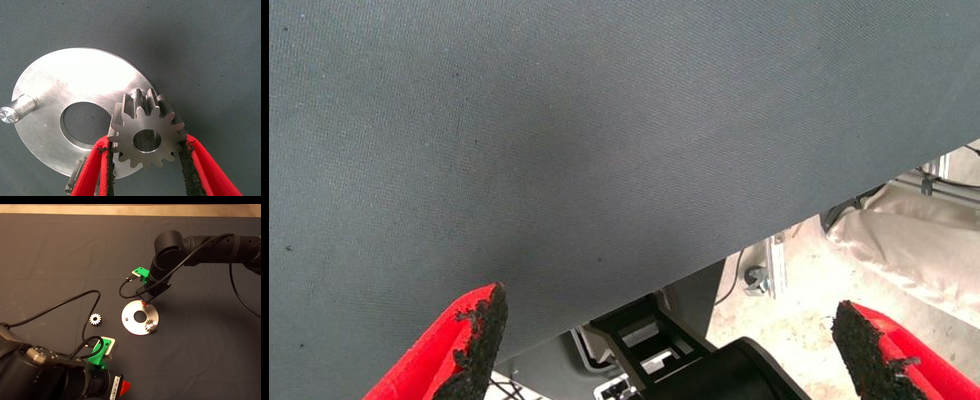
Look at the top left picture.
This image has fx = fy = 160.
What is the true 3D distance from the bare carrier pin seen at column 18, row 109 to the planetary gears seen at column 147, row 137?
about 95 millimeters
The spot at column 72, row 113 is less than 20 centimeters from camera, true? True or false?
true
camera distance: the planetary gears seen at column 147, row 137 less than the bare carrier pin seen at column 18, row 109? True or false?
true
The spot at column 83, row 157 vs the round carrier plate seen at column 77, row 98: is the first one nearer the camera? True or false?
false
